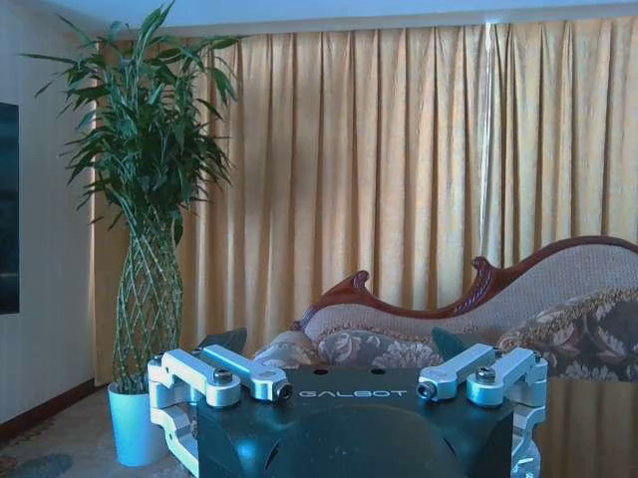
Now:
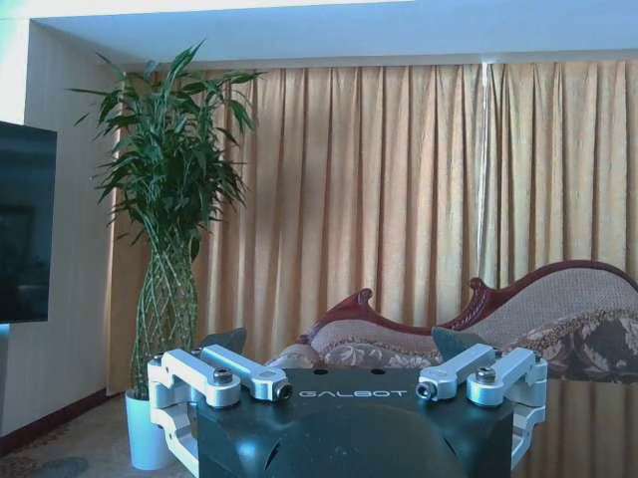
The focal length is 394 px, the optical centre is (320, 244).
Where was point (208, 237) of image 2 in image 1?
[194, 219]
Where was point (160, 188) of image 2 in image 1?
[136, 166]
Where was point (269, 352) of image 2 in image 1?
[262, 339]
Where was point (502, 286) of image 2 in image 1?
[507, 265]
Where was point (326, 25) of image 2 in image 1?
out of view
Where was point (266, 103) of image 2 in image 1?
[252, 71]
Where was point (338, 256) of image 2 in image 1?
[332, 236]
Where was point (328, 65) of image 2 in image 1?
[318, 29]
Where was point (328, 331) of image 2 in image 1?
[322, 316]
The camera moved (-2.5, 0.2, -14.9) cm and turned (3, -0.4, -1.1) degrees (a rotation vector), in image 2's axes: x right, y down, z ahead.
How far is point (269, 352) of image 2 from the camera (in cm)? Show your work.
In image 1: (262, 339)
Lens distortion: small
Corrected for the turn = (262, 339) rotated by (-3, 0.4, 1.1) degrees = (262, 360)
Disparity in y = 360 - 352 = 8 px, too small to triangulate
Estimated depth: about 262.5 cm
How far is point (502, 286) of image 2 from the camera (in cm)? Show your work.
In image 1: (507, 265)
Lens distortion: small
Corrected for the turn = (507, 265) rotated by (-3, 0.4, 1.1) degrees = (511, 290)
Disparity in x = 511 - 502 = 9 px, too small to triangulate
Estimated depth: about 247.3 cm
